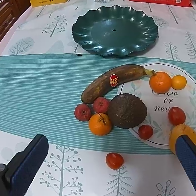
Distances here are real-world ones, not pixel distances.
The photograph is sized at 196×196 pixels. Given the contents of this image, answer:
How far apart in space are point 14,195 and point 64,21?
0.518m

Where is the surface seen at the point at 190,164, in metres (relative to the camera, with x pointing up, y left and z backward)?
(-0.044, -0.059, -0.078)

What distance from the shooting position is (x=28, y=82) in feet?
1.165

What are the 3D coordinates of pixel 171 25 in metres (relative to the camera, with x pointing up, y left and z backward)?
(0.238, -0.239, -0.419)

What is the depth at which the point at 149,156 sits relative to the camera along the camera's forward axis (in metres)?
0.249

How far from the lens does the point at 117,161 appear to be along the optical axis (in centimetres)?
23.2

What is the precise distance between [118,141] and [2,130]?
0.866 ft

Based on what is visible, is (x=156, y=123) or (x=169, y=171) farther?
(x=156, y=123)

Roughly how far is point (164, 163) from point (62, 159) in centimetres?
18.7

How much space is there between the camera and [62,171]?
0.822 ft

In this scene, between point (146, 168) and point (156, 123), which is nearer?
point (146, 168)

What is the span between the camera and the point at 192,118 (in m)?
0.271

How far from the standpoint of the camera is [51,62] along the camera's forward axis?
1.243ft

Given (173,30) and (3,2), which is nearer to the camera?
(173,30)

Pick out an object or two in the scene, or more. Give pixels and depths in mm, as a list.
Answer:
- tablecloth (32, 84): 351 mm

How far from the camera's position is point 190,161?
0.261 feet

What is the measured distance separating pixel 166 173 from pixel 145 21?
0.413 metres

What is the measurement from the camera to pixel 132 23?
0.421 m
